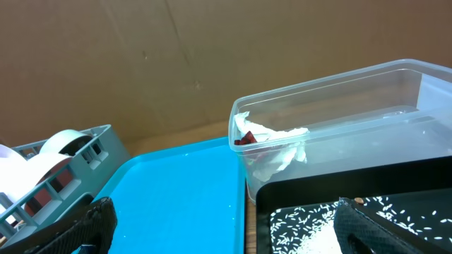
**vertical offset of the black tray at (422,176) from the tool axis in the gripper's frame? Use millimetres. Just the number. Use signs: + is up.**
-95

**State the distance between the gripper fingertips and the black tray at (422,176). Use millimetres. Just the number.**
295

